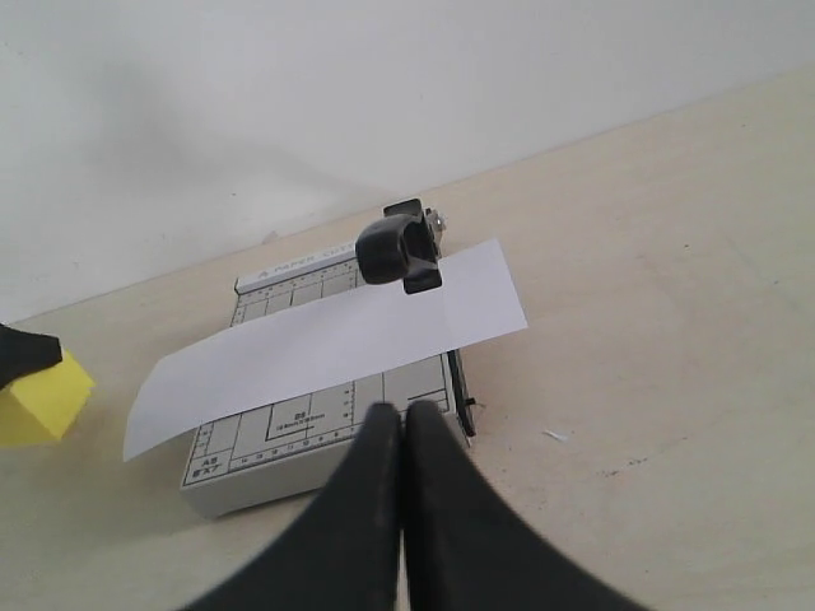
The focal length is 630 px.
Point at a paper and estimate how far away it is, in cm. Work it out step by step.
Pixel: (326, 343)
Edge pixels: (132, 409), (512, 282)
Size in pixels = √((512 − 132)² + (409 − 282)²) = 401 px
Physical size ≈ 29.9 cm
Depth = focal length × physical size ÷ size in pixels = 630 × 29.9 ÷ 401 = 47.0 cm
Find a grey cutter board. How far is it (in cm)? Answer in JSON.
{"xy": [270, 452], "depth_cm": 38.3}
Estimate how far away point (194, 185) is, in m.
0.671
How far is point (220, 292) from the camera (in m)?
0.654
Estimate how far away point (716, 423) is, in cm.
34.0
